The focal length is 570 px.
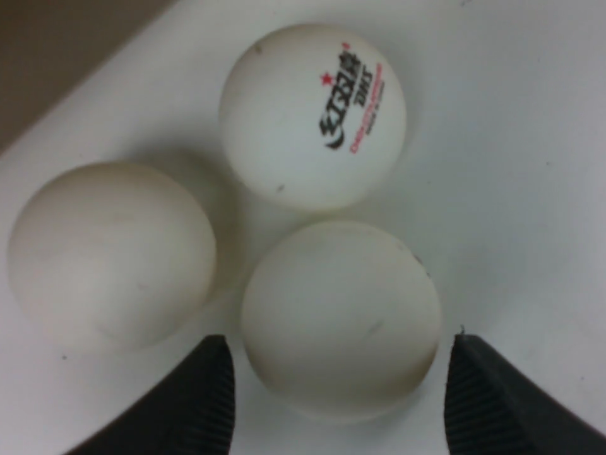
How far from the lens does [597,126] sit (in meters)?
0.140

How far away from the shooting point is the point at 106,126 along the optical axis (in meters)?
0.151

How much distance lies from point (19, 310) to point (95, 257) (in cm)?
5.2

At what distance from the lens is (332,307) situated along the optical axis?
0.101m

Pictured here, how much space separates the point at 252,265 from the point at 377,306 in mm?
47

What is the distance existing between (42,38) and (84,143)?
0.105ft

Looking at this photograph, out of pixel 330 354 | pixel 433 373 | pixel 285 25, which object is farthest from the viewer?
pixel 285 25

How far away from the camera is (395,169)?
0.467 feet

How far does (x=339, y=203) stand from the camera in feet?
0.384

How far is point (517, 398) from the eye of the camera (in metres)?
0.087

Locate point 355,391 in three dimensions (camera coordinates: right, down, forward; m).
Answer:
(0.009, 0.029, 0.101)

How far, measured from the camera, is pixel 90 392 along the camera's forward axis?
13.8 cm

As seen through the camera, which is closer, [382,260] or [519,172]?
[382,260]

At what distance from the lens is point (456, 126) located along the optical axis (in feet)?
0.469

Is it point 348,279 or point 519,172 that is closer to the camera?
point 348,279

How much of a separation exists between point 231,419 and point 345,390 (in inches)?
1.08

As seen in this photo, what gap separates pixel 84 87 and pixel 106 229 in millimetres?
64

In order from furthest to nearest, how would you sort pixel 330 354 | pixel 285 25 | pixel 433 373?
pixel 285 25
pixel 433 373
pixel 330 354

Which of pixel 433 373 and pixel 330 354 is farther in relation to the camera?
pixel 433 373

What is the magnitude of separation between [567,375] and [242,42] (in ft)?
0.379

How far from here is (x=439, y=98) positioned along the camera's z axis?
145 mm

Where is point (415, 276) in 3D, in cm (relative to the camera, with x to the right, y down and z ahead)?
(2.1, 0.9, 10.8)

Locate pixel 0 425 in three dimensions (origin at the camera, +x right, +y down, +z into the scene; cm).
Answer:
(-7.2, 4.7, 13.8)
